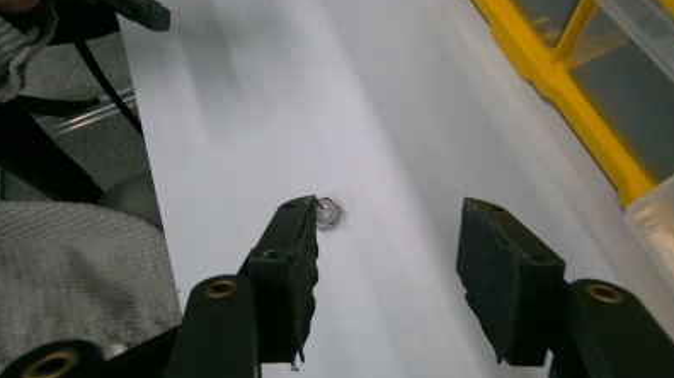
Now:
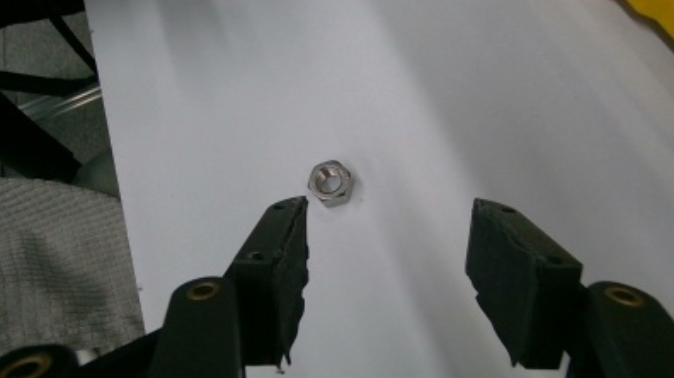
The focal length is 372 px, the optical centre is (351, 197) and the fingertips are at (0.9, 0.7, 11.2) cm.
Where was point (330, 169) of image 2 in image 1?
[323, 203]
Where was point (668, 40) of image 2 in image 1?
[563, 115]
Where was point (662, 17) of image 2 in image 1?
[557, 102]
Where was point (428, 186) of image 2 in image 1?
[395, 218]
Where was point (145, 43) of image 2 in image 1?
[179, 95]
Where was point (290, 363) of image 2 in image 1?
[303, 361]
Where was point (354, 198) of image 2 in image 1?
[341, 225]
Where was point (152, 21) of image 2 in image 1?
[184, 76]
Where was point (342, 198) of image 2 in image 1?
[332, 225]
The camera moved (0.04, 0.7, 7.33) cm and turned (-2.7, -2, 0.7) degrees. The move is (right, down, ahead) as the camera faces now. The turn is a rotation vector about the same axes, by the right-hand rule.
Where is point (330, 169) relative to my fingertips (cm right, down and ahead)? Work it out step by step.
In image 1: (323, 203)
Lens distortion: small
Corrected for the turn = (323, 203) rotated by (2.7, 2, -0.7) degrees = (336, 186)
Disparity in y = 186 - 169 = 17 px
Pixels from centre = 186 - 197 = -11 px
Depth = (focal length * move down - pixels from centre * move ahead) / disparity = (372 * 0.7 - (-11) * 7.33) / 17 = (260.4 - (-80.63)) / 17 = 341.03 / 17 = 20.1 cm
Right of the camera = (x - centre x) * depth / focal length = (330 - 351) * 20.1 / 372 = -1.1 cm
Down from the camera = (y - centre y) * depth / focal length = (169 - 197) * 20.1 / 372 = -1.5 cm
From the fingertips = (right, down, depth) - fingertips = (-1.1, -1.5, 20.1) - (0.9, 0.7, 11.2) = (-2.0, -2.2, 8.9) cm
If I closed now, would that point be between the fingertips? no
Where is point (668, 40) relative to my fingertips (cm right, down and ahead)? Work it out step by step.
In image 1: (563, 115)
Lens distortion: small
Corrected for the turn = (563, 115) rotated by (2.7, 2, -0.7) degrees = (582, 92)
Disparity in x = 582 - 668 = -86 px
Pixels from centre = 582 - 351 = 231 px
Depth = (focal length * move right - pixels from centre * move ahead) / disparity = (372 * 0.04 - 231 * 7.33) / (-86) = (14.88 - 1693.23) / (-86) = -1678.35 / (-86) = 19.5 cm
Right of the camera: about 16.8 cm
Down from the camera: about -8.3 cm
From the fingertips = (right, down, depth) - fingertips = (16.8, -8.3, 19.5) - (0.9, 0.7, 11.2) = (15.9, -9.0, 8.3) cm
If I closed now, would that point be between the fingertips? no
